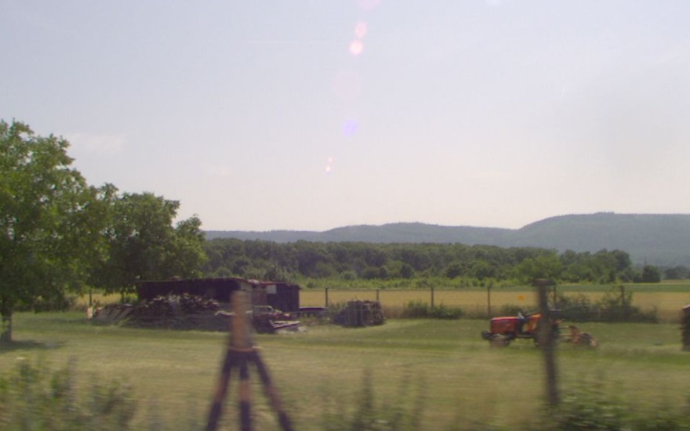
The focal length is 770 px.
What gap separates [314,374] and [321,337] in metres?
13.0

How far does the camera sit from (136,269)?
47.5m

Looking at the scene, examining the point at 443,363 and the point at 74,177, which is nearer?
the point at 443,363

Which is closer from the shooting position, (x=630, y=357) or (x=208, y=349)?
(x=630, y=357)

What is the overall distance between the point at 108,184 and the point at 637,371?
22.0 m

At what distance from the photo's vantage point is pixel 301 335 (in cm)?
3392

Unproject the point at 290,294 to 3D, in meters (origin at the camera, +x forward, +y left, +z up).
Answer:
(42.26, 3.06, -4.23)

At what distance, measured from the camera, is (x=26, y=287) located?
29.9 meters

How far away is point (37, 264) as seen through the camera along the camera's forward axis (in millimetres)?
28832

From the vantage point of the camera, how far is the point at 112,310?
163ft

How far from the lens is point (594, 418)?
8479 millimetres

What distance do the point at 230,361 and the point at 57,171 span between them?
84.8 ft

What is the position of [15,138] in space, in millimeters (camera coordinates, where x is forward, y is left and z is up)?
(30745, 13402, 2992)

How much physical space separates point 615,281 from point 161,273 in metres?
27.7

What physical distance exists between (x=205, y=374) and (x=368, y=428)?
1316cm

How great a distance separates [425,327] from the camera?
1502 inches

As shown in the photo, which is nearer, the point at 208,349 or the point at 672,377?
the point at 672,377

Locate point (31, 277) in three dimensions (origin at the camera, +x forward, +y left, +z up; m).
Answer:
(29.07, 12.22, -2.30)

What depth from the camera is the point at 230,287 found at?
3838 cm

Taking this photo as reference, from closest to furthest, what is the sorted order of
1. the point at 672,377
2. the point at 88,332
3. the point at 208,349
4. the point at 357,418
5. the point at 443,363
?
the point at 357,418
the point at 672,377
the point at 443,363
the point at 208,349
the point at 88,332

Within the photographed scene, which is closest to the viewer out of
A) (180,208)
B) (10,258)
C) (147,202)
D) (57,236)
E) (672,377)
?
(672,377)

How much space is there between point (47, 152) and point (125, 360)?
1018 centimetres

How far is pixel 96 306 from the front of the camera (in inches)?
2310
